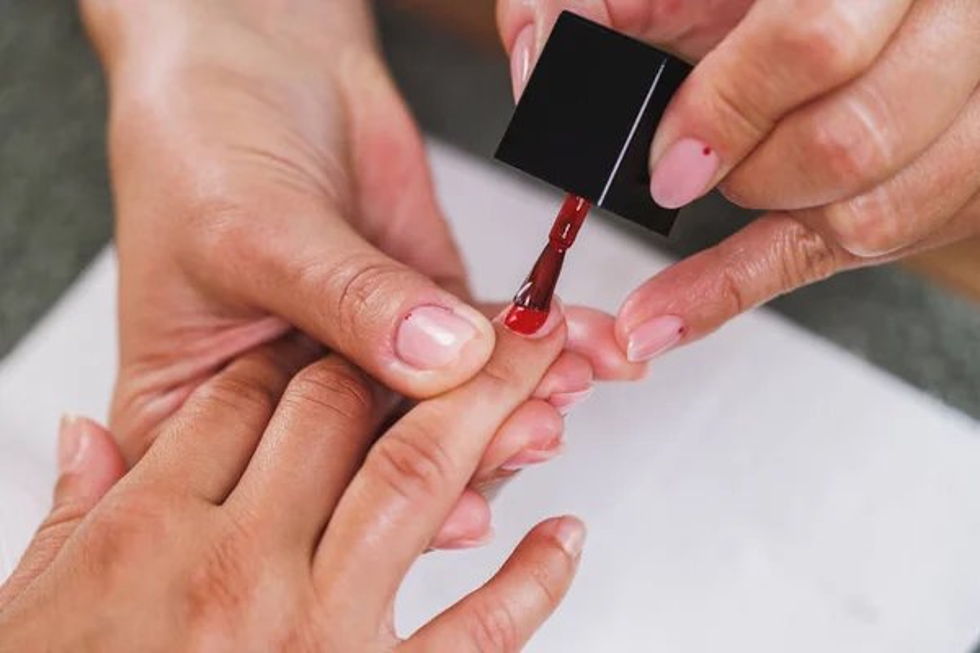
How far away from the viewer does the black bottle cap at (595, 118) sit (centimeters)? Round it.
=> 21
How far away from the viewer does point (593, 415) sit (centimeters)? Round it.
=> 30
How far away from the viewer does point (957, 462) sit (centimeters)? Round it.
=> 30
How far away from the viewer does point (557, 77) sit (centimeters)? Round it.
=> 21
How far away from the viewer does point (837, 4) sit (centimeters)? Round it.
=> 20
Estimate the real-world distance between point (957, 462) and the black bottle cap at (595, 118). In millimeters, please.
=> 134
